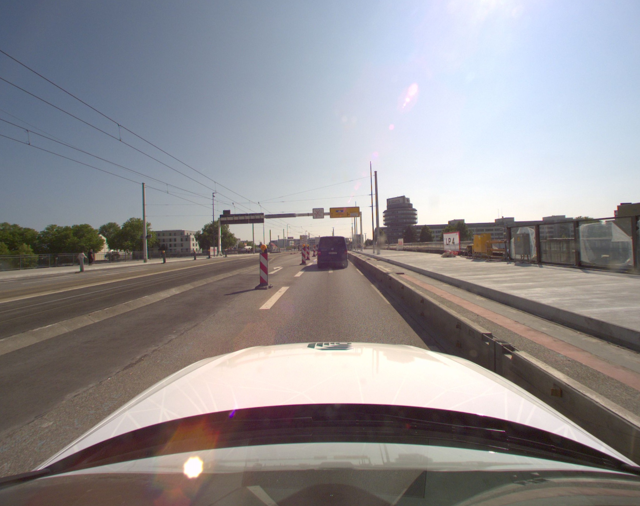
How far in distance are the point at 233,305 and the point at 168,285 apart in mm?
4009

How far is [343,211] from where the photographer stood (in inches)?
2061

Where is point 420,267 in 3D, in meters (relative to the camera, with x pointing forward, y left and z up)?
(14.07, -5.28, -0.70)

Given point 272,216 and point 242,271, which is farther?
point 272,216

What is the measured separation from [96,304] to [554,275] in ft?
42.8

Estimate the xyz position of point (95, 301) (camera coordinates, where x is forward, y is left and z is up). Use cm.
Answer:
(686, 553, -117)

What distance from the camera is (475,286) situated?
8271 millimetres

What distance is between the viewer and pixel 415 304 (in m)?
5.39

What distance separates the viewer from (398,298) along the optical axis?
690 cm

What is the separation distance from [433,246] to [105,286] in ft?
88.8

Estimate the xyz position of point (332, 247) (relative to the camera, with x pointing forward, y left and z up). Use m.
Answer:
(15.52, -0.73, 0.32)

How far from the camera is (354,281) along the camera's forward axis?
10.6 metres

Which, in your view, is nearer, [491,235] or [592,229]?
[592,229]

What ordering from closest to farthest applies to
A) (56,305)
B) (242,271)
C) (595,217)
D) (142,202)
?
(56,305) < (595,217) < (242,271) < (142,202)

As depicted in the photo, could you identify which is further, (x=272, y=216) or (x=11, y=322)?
(x=272, y=216)

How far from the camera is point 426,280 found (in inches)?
433

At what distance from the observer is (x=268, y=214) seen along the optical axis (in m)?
53.6

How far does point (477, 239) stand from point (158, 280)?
1703cm

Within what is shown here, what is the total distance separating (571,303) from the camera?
17.8 ft

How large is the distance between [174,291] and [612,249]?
270 feet

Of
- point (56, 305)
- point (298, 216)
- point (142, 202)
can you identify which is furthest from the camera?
point (298, 216)

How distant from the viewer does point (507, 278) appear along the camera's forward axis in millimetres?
8614

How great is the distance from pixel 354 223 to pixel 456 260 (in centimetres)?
5800
